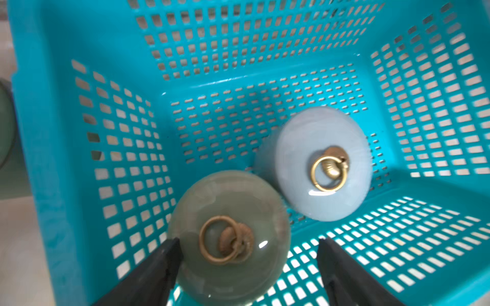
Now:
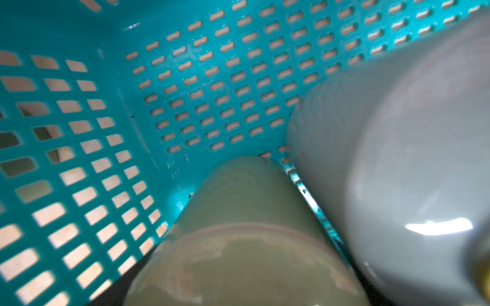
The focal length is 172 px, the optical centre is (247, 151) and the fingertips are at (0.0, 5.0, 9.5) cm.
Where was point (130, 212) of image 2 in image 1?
[153, 193]
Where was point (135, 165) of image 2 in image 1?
[166, 165]
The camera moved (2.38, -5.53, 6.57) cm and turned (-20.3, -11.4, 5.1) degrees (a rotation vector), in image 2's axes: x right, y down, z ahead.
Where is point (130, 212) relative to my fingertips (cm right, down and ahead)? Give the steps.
In image 1: (153, 193)
Lens distortion: small
With the camera's turn undone = (153, 193) rotated by (20.3, 11.4, -5.1) degrees = (197, 136)
Parallax in y = 136 − 212 = -76 px
Pixels from centre = 136 − 151 = -15 px
Depth = (focal length × move down − pixels from centre × move ahead) ÷ parallax = (172 × (-5.53) − (-15) × 6.57) ÷ (-76) = (-951.16 − (-98.55)) ÷ (-76) = -852.61 ÷ (-76) = 11.2 cm
Right of the camera ≈ -7.6 cm
Down from the camera ≈ 3.7 cm
Offset = (right, down, depth) − fingertips = (-7.6, 3.7, 11.2) − (0.0, 5.0, 9.5) = (-7.6, -1.3, 1.7) cm
Between the fingers? no
